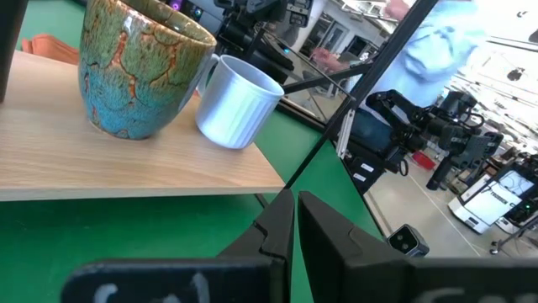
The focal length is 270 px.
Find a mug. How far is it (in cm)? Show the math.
Location: (139, 71)
Endpoints: (78, 67), (202, 72)
Size in pixels = √((202 − 78)² + (72 − 67)²) = 124 px
Actual size ≈ 10.2 cm
Distance from the camera = focal length × actual size / size in pixels = 270 × 10.2 / 124 = 22.2 cm
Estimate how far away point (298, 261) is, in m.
0.30
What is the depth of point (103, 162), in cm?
22.1
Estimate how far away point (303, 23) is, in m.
0.55
